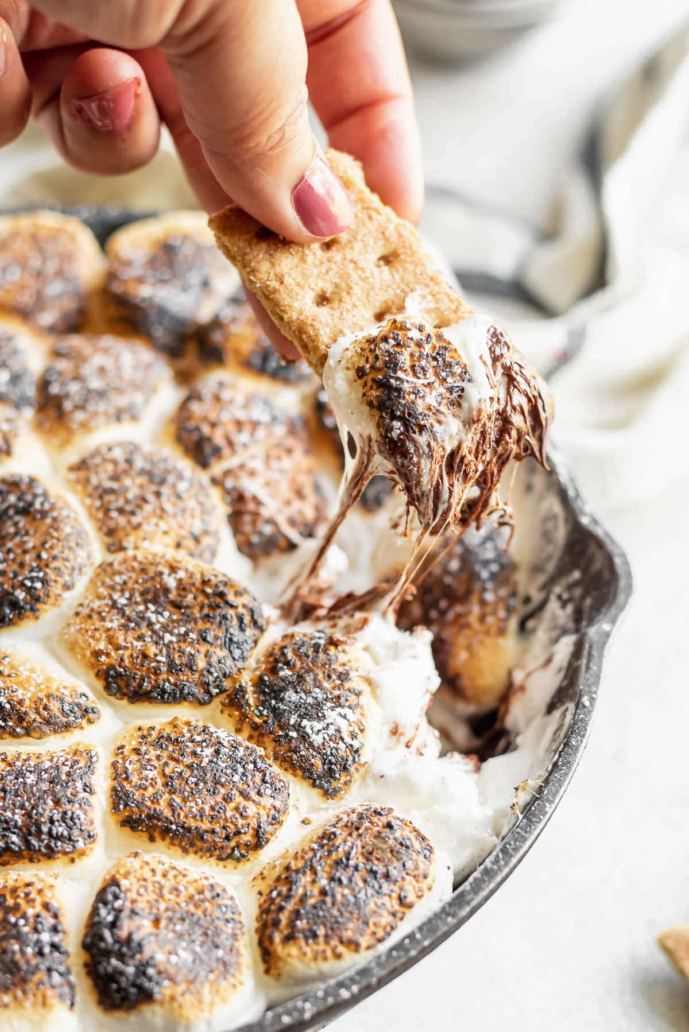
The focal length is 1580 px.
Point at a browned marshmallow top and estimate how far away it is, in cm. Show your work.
Position in the image: (163, 628)
Edges: (66, 624), (260, 633)
Size in pixels = √((260 - 66)² + (633 - 624)²) = 194 px
Real size ≈ 3.4 cm
Depth = focal length × real size / size in pixels = 1580 × 3.4 / 194 = 27.7 cm
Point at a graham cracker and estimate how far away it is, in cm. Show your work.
Position in the image: (339, 271)
Edges: (223, 253), (469, 309)
Size in pixels = √((469 - 223)² + (309 - 253)²) = 252 px
Real size ≈ 4.4 cm
Depth = focal length × real size / size in pixels = 1580 × 4.4 / 252 = 27.6 cm
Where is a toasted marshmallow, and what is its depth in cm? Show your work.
Position in the image: (437, 412)
Edges: (332, 346), (540, 457)
Size in pixels = √((540 - 332)² + (457 - 346)²) = 236 px
Real size ≈ 3.9 cm
Depth = focal length × real size / size in pixels = 1580 × 3.9 / 236 = 26.1 cm
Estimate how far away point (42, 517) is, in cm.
29.1
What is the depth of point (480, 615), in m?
0.315
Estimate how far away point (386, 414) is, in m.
0.256
